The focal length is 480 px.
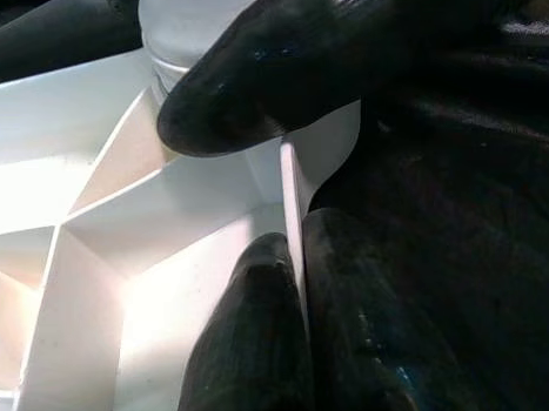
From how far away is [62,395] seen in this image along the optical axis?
4.26 inches

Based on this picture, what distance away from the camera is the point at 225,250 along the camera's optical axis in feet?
0.46

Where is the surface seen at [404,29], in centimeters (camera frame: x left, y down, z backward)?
(-2.4, -3.2, -8.6)

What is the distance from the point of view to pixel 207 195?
13.3cm

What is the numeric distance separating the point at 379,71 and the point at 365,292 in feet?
0.15

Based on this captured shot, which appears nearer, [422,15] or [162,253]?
[422,15]

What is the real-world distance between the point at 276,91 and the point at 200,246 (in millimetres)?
69

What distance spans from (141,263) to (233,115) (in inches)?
2.78

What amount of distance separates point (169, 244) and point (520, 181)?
0.321ft

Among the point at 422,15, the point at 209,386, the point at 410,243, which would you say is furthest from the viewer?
the point at 410,243

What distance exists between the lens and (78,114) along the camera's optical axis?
17.7 cm

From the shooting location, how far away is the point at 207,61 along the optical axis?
0.09 meters

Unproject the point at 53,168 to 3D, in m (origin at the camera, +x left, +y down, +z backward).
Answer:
(0.090, -0.015, -0.189)

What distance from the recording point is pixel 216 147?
10.0cm

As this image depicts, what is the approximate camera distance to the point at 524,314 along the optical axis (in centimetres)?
10.8

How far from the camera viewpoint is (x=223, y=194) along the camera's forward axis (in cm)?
13.4

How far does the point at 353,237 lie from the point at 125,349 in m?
0.08

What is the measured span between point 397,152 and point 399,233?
26mm

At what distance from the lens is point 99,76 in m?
0.16

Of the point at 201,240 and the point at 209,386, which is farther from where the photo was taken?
the point at 201,240

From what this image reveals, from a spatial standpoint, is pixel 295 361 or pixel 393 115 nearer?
pixel 295 361

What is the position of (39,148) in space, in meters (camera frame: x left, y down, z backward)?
(0.097, -0.023, -0.190)

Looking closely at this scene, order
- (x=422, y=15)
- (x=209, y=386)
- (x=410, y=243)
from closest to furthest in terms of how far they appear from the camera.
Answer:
(x=209, y=386) → (x=422, y=15) → (x=410, y=243)
